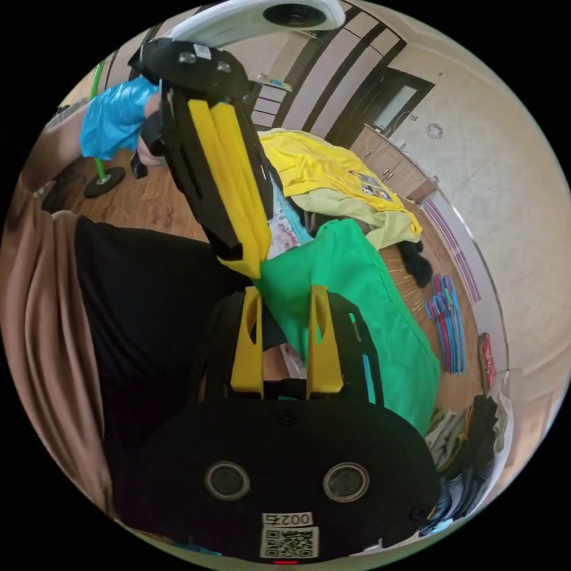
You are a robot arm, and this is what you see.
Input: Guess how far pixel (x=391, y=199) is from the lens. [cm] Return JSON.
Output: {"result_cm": 66.1}
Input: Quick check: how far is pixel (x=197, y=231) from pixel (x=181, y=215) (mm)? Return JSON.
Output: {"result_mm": 194}
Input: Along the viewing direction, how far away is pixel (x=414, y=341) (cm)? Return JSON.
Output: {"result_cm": 37.6}
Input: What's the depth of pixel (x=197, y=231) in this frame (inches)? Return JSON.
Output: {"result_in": 37.6}
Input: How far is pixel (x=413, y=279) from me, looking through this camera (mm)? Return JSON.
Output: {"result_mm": 566}
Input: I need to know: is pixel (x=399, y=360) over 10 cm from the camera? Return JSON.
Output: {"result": true}
